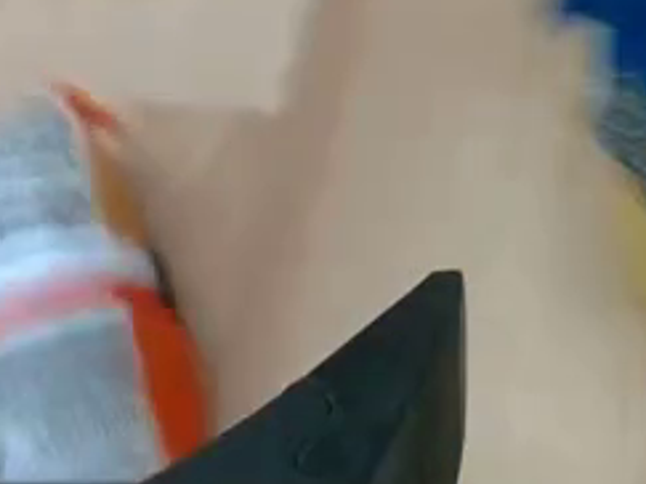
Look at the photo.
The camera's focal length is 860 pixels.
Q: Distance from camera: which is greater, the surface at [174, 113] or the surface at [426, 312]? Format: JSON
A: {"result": "surface at [174, 113]"}
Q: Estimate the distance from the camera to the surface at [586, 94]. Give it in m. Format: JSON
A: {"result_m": 0.207}
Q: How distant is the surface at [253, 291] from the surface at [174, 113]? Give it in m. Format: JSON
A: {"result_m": 0.054}
